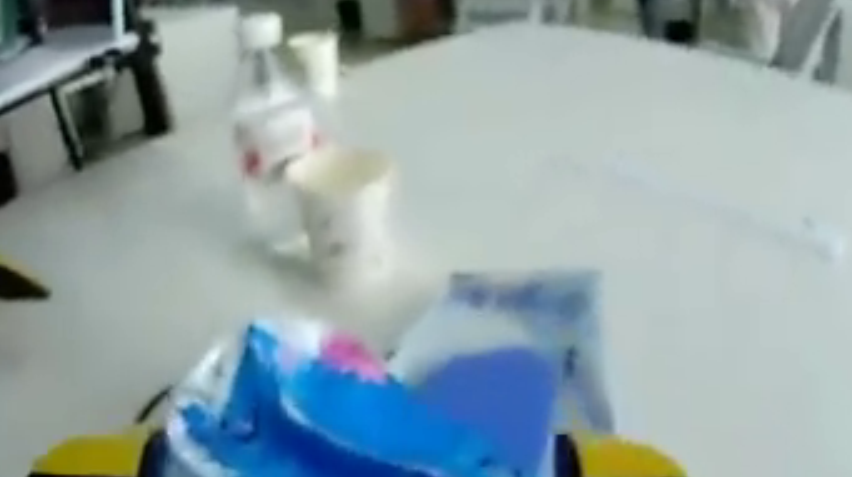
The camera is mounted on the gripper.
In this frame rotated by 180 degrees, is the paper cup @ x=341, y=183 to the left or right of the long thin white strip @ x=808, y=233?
right
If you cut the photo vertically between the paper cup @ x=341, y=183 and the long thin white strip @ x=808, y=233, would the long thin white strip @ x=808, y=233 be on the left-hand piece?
no
